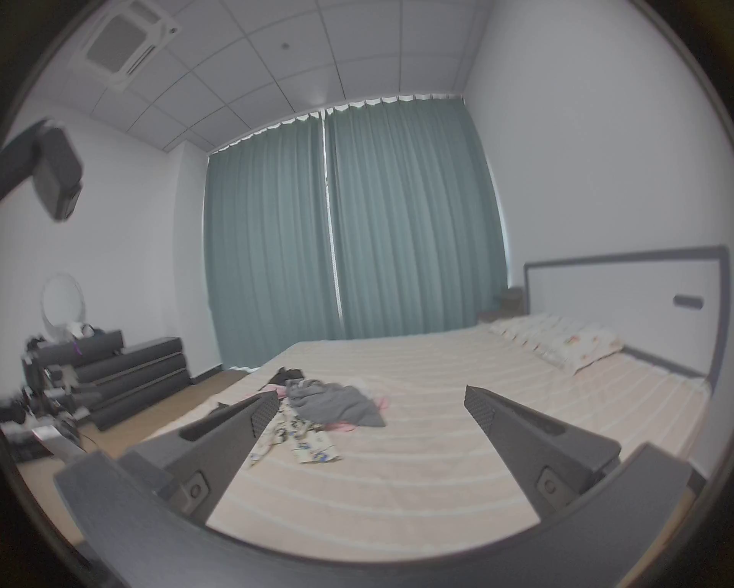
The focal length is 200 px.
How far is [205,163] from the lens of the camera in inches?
74.36

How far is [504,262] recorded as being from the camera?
163.5cm

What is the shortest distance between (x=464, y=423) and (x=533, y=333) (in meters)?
0.716

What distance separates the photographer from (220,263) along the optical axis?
6.518ft

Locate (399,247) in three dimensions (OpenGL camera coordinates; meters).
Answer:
(0.295, 0.423, -1.735)

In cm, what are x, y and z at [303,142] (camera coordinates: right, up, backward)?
(-68.8, 165.2, -177.4)

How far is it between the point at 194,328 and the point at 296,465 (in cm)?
225.7

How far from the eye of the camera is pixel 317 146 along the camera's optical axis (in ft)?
5.759

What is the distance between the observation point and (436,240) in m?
1.694

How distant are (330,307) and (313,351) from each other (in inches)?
21.86

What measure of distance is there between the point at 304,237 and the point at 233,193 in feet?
3.827

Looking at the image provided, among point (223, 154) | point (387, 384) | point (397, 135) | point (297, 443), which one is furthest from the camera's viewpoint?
point (223, 154)

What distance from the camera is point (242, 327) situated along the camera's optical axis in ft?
6.586

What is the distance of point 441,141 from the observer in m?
1.607

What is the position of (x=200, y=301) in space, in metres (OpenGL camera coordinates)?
(-1.962, -0.079, -1.905)

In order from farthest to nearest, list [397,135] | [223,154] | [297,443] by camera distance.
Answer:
1. [223,154]
2. [397,135]
3. [297,443]

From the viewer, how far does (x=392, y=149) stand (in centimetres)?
167.5

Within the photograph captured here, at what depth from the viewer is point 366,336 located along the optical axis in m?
1.819

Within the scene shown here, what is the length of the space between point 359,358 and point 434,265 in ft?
3.501

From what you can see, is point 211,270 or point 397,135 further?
point 211,270

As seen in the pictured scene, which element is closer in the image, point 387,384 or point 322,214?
point 387,384

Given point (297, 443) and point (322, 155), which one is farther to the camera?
point (322, 155)

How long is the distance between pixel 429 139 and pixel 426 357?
2013 mm
